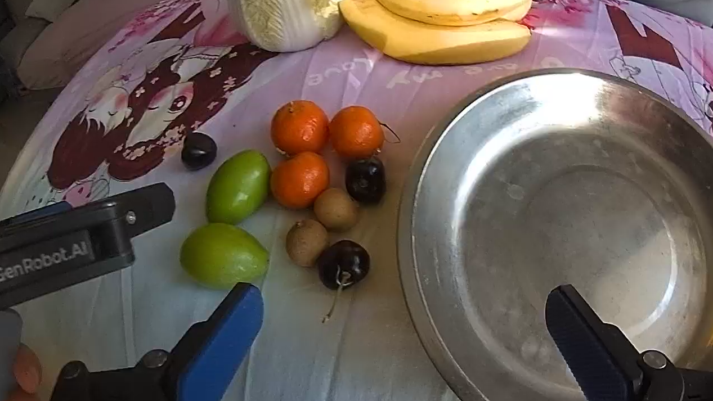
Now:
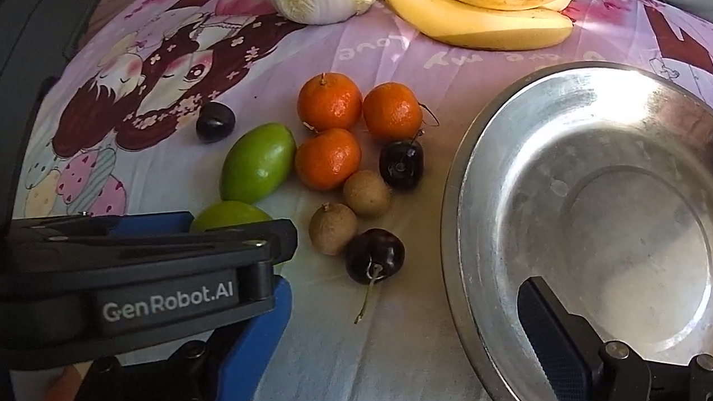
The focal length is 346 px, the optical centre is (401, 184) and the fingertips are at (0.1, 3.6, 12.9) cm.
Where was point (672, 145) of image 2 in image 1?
[631, 141]
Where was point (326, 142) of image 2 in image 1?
[295, 164]
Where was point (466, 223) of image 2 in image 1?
[422, 230]
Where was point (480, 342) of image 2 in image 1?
[437, 338]
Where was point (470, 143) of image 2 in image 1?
[423, 157]
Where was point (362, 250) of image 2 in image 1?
[331, 260]
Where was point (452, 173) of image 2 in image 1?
[407, 186]
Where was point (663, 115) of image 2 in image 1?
[620, 113]
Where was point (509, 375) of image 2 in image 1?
[471, 368]
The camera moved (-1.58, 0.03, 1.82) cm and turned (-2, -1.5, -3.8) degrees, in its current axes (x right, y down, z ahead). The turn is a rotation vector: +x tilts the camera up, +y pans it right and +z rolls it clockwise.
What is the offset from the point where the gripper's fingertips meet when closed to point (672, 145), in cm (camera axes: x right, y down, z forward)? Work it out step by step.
In image 1: (631, 141)
Lens distortion: too large to triangulate
Estimated depth ≈ 18.6 cm
Right of the camera ≈ 18.9 cm
Down from the camera ≈ -2.7 cm
Offset = (right, down, depth) - fingertips = (18.9, -2.7, 18.6) - (0.1, 3.6, 12.9) = (18.8, -6.3, 5.7) cm
Would the fingertips close on that exact spot? no
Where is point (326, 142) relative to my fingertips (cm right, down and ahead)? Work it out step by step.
In image 1: (295, 164)
Lens distortion: too large to triangulate
Estimated depth ≈ 17.9 cm
Right of the camera ≈ -4.0 cm
Down from the camera ≈ -2.3 cm
Offset = (right, down, depth) - fingertips = (-4.0, -2.3, 17.9) - (0.1, 3.6, 12.9) = (-4.1, -5.9, 5.0) cm
Would the fingertips close on that exact spot? no
